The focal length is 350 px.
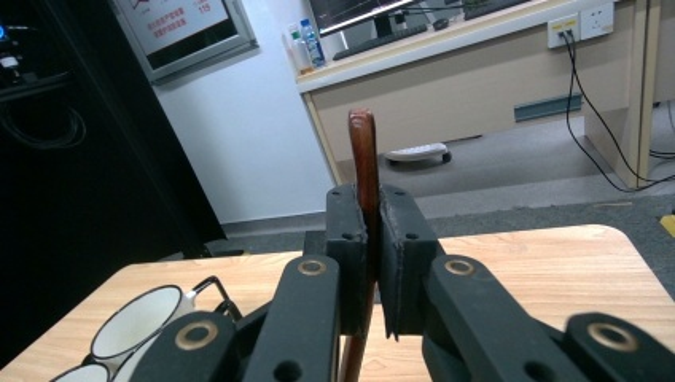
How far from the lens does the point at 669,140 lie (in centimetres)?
139.7

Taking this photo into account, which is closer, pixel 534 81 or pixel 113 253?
pixel 534 81

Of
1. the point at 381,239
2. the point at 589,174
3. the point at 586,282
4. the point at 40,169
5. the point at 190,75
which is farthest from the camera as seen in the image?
the point at 190,75

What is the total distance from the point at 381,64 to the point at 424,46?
16.4 centimetres

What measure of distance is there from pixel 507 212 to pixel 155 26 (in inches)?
66.57

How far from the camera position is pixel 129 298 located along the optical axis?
0.563 meters

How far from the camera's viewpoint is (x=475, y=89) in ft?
4.161

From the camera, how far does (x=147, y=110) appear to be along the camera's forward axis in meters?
1.458

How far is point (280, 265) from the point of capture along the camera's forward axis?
1.659 feet

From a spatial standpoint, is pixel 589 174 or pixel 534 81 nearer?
pixel 534 81

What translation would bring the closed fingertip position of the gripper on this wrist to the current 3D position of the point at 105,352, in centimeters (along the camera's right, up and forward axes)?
(-21.9, -14.1, 20.0)

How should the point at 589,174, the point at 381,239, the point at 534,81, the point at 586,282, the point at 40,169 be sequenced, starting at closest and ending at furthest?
the point at 381,239, the point at 586,282, the point at 534,81, the point at 40,169, the point at 589,174

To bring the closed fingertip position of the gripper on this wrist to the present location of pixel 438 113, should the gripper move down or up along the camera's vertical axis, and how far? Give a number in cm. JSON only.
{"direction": "up", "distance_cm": 31.0}

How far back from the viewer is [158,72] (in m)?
1.603

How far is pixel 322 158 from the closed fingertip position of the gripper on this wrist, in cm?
150.5

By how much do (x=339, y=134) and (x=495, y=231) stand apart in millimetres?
753

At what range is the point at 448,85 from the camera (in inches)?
50.67

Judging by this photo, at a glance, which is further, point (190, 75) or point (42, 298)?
point (190, 75)

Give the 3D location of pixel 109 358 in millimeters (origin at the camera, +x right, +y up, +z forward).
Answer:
(-191, -141, 288)

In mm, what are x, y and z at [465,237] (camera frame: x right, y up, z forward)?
(159, -58, 423)

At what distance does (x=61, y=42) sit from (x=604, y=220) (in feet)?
6.753

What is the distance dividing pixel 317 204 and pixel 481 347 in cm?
170.1

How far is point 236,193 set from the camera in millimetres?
1861

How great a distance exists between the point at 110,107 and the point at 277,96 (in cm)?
67.2

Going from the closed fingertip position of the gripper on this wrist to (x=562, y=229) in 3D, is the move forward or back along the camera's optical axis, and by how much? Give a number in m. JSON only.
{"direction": "forward", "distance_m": 0.271}

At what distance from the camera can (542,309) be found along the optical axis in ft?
1.002

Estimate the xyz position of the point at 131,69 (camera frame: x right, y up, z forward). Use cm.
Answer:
(-83.0, 49.3, 138.9)
